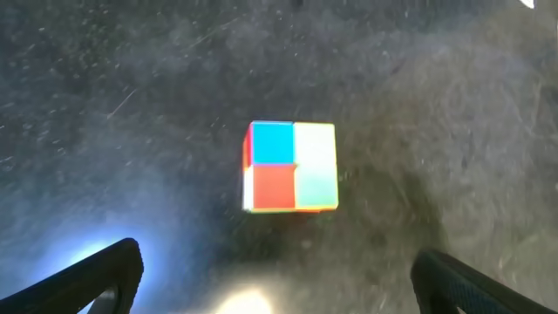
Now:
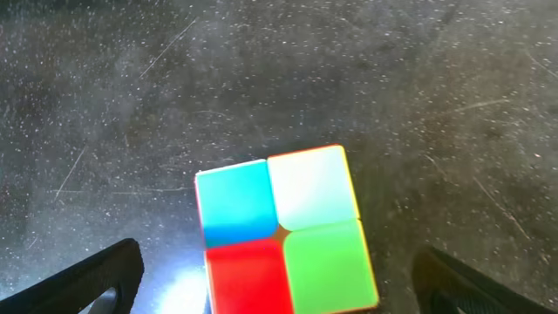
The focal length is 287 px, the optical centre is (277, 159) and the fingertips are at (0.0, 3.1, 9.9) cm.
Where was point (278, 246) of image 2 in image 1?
[292, 170]
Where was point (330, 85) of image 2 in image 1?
[320, 91]
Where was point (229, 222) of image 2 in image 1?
[267, 153]
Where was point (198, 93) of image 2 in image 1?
[231, 72]
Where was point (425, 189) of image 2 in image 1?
[362, 168]
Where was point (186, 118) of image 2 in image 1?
[219, 87]
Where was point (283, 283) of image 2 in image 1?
[292, 189]
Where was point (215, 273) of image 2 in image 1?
[256, 178]
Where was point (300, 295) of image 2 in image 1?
[300, 195]
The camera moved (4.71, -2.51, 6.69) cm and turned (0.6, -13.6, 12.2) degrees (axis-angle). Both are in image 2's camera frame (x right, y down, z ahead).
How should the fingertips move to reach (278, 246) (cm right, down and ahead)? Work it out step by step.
In image 1: (292, 170)
Lens distortion: small
Without the rotation = (292, 170) rotated by (-0.6, 13.6, -12.2) degrees = (364, 163)
Disparity in x = 364 − 278 = 86 px
Pixels from centre = 364 − 277 = 87 px
Depth = (focal length × move right − pixels from centre × move ahead) / disparity = (287 × 4.71 − 87 × 6.69) / 86 = (1351.77 − 582.03) / 86 = 769.74 / 86 = 9.0 cm
Right of the camera = (x − centre x) × depth / focal length = (278 − 277) × 9.0 / 287 = 0.0 cm
Down from the camera = (y − centre y) × depth / focal length = (246 − 159) × 9.0 / 287 = 2.7 cm
Offset = (right, down, depth) − fingertips = (0.0, 2.7, 9.0) − (0.0, 3.1, 9.9) = (0.0, -0.4, -0.9) cm
Would closing now pinch that exact spot? yes
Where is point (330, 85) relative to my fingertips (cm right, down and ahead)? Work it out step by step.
In image 1: (320, 91)
Lens distortion: small
Without the rotation = (320, 91) rotated by (-0.6, 13.6, -12.2) degrees = (376, 75)
Disparity in x = 376 − 330 = 46 px
Pixels from centre = 376 − 277 = 99 px
Depth = (focal length × move right − pixels from centre × move ahead) / disparity = (287 × 4.71 − 99 × 6.69) / 46 = (1351.77 − 662.31) / 46 = 689.46 / 46 = 15.0 cm
Right of the camera = (x − centre x) × depth / focal length = (330 − 277) × 15.0 / 287 = 2.8 cm
Down from the camera = (y − centre y) × depth / focal length = (85 − 159) × 15.0 / 287 = -3.9 cm
Offset = (right, down, depth) − fingertips = (2.8, -3.9, 15.0) − (0.0, 3.1, 9.9) = (2.8, -7.0, 5.1) cm
Would closing now pinch that exact spot? no
